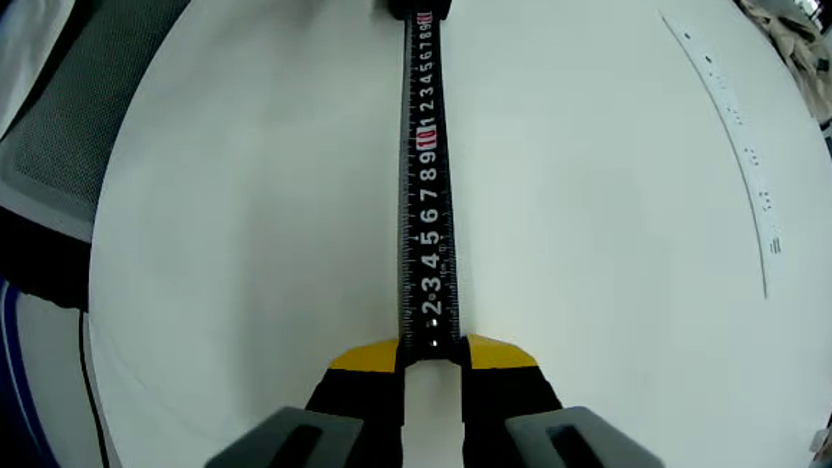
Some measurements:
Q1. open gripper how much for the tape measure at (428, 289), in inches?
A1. about 0.8in

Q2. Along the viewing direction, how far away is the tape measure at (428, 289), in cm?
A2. about 11.6cm

